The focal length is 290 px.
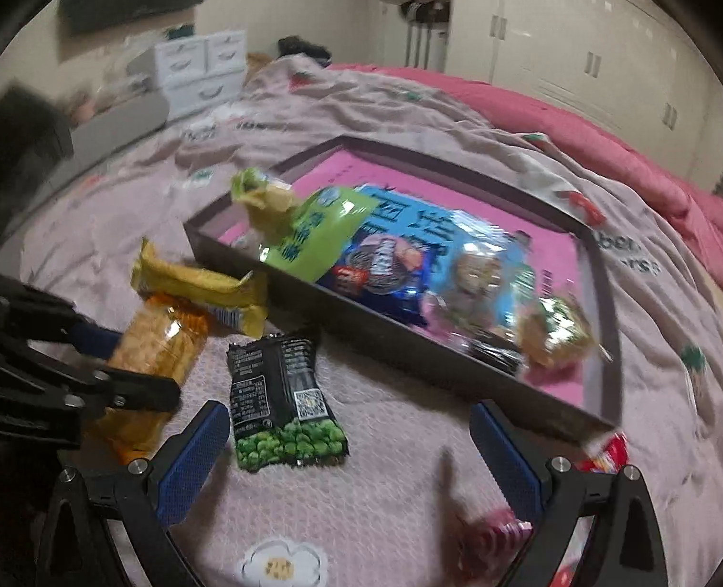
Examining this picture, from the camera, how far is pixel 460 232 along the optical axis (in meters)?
0.238

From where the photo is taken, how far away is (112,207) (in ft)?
0.794

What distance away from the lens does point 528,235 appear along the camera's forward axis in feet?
0.825

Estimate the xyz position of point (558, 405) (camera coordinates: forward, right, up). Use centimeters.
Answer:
(11.0, 9.5, -5.1)

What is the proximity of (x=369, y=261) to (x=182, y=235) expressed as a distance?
6.31 inches

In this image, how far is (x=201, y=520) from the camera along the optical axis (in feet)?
0.282

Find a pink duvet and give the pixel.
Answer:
(617, 142)

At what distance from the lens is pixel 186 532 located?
80 mm

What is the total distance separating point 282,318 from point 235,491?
100mm

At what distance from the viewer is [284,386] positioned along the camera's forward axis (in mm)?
126

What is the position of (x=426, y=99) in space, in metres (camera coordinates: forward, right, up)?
(0.493, 0.135, 0.400)

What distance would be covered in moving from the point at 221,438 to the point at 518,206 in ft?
1.047

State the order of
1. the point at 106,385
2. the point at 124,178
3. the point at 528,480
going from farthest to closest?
the point at 124,178 → the point at 106,385 → the point at 528,480

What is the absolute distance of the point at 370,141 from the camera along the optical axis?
1.007 ft

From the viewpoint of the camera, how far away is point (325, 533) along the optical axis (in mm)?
91

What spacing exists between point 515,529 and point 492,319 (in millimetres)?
109

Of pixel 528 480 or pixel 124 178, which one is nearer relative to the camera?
pixel 528 480

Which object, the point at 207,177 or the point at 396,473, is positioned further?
the point at 207,177
